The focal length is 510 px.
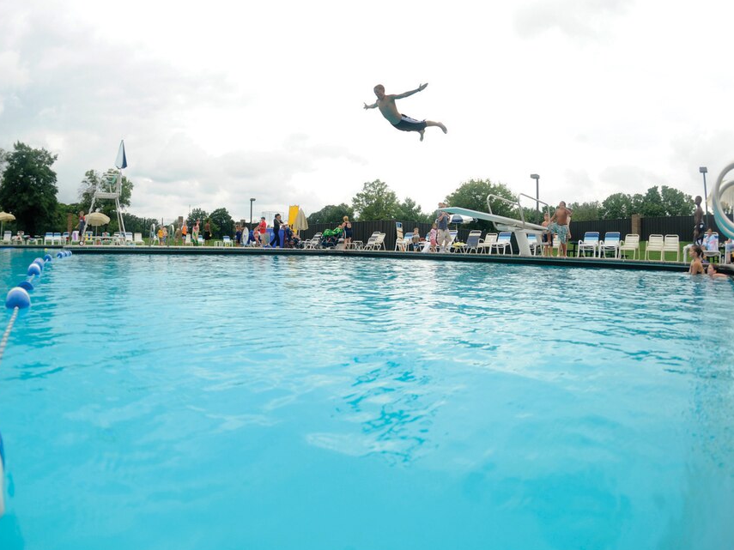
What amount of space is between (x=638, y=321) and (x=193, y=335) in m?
4.73

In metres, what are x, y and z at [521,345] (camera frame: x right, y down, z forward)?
(1.35, 0.61, 4.40)

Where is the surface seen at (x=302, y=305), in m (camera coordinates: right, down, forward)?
(-0.85, 0.41, 6.70)

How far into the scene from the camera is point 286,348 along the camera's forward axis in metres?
4.26

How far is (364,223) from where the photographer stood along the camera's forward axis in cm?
3055

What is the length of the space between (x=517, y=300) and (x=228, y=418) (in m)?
5.40

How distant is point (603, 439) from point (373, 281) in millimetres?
8062

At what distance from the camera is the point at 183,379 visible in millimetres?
3380

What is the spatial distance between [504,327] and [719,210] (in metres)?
2.72

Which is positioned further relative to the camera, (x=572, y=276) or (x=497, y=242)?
(x=497, y=242)

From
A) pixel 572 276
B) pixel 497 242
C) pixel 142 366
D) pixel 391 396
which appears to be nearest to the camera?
pixel 391 396

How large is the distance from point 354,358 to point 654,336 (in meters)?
2.94

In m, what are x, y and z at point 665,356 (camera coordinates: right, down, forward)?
(2.37, 0.65, 3.99)

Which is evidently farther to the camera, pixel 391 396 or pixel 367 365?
pixel 367 365

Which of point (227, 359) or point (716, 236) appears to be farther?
point (716, 236)

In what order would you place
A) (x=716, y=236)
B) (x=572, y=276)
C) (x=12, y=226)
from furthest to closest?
(x=12, y=226) → (x=716, y=236) → (x=572, y=276)

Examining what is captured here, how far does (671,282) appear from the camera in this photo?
9759 mm

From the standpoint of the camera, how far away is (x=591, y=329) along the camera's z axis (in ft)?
16.7

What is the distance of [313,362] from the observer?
3.85 meters

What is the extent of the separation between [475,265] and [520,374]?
11.6m

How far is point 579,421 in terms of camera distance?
104 inches

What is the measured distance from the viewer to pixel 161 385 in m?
3.25

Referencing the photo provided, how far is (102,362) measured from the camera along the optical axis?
12.6ft
